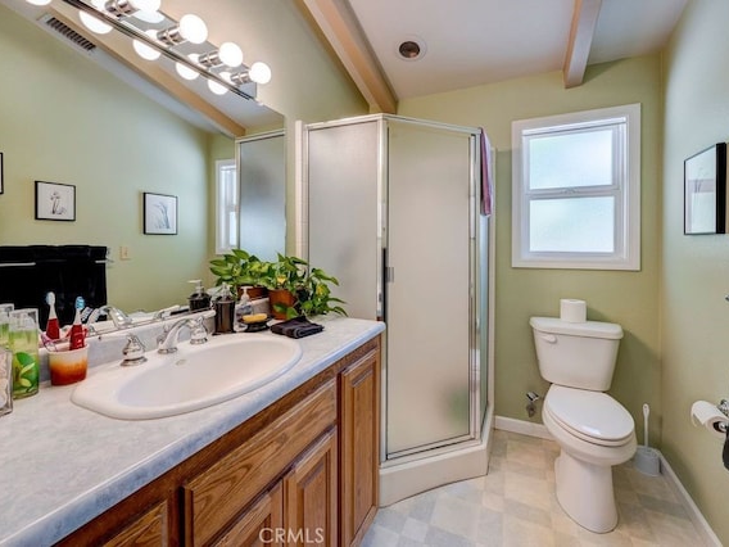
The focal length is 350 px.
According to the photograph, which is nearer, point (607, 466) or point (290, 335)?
point (290, 335)

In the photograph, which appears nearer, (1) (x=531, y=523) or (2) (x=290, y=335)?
(2) (x=290, y=335)

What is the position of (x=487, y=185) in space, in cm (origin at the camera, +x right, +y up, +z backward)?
(67, 48, -192)

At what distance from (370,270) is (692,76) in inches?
67.3

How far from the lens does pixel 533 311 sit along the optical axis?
226cm

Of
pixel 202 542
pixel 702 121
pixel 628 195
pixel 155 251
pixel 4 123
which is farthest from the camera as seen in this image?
pixel 628 195

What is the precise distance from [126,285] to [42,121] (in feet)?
1.58

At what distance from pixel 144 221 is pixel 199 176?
0.90ft

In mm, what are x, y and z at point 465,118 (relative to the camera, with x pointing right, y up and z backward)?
(688, 1057, -2409)

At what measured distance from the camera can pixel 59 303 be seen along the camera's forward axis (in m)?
0.96

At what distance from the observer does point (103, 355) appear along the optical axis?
39.0 inches

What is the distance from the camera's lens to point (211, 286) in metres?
1.41

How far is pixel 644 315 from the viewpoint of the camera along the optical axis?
2.04m

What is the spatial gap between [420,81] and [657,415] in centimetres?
249

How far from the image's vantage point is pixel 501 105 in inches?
91.0

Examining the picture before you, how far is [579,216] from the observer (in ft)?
7.30

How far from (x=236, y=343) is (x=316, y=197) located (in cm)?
92

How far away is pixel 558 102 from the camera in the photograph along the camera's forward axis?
219cm

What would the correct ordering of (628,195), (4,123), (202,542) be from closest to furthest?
(202,542) < (4,123) < (628,195)

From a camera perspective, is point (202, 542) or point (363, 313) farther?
point (363, 313)

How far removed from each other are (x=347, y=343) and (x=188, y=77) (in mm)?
1172

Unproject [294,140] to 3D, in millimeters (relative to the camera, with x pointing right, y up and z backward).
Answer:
(-366, 693, -1837)

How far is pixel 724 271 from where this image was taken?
1.34 m
